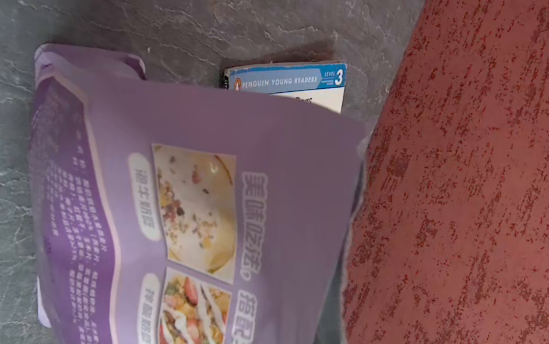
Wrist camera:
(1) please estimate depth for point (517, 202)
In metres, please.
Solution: Maybe 0.499 m.
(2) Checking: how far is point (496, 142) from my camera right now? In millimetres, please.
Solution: Its depth is about 529 mm.
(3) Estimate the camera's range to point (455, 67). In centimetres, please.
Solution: 58.1 cm.
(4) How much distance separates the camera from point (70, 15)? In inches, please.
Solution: 9.0 in or so.
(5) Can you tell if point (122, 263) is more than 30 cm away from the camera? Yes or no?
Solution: no
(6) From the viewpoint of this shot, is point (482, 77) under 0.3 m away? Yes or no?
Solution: no
